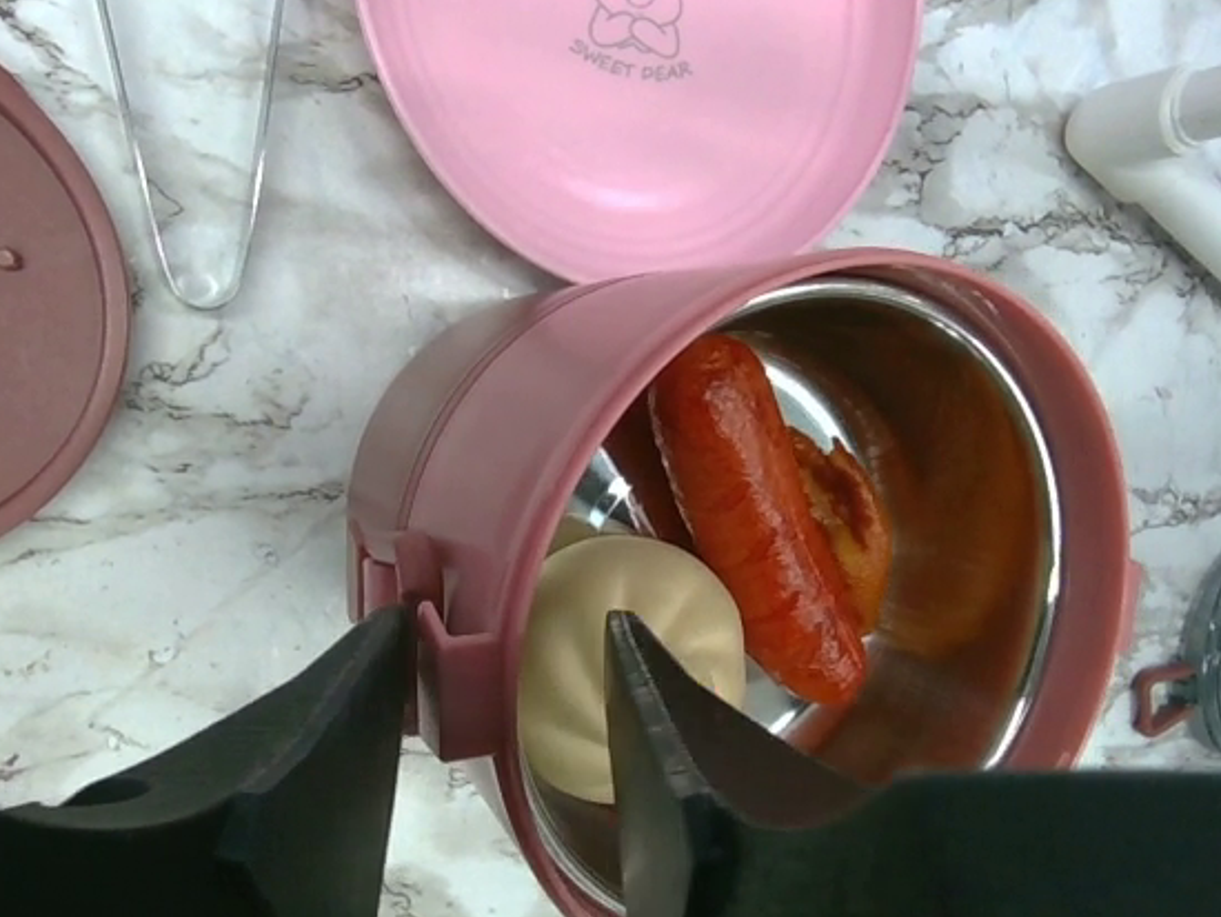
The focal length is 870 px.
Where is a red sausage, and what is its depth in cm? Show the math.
Pixel: (749, 509)
Opposite edges: (697, 551), (808, 506)
Size in the image = √((808 - 697)² + (551 - 506)²) = 120 px
Real size ≈ 2.6 cm
Depth = focal length · real size / size in the image = 870 · 2.6 / 120 = 18.9 cm
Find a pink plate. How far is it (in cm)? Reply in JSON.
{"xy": [638, 109], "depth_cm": 29.4}
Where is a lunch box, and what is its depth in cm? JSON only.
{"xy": [471, 442], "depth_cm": 17.4}
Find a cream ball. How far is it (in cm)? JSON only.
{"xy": [671, 587], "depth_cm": 18.4}
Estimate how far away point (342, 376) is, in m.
0.28
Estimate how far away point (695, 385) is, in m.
0.18
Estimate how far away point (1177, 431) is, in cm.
43.8
